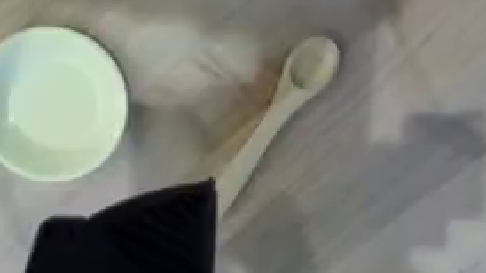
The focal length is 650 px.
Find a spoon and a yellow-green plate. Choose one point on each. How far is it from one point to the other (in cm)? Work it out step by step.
Spoon: at (313, 59), depth ~ 33.5 cm
Yellow-green plate: at (52, 98), depth ~ 33.9 cm
Offset in the image plane ~ 13.8 cm
Depth offset = 33.9 - 33.5 = 0.4 cm
Straight-line distance = sqrt(offset in the image plane**2 + depth offset**2) = sqrt(13.8**2 + 0.4**2) = 13.8 cm
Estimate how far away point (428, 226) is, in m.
0.35
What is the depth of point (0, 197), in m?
0.35
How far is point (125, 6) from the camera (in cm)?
33.6
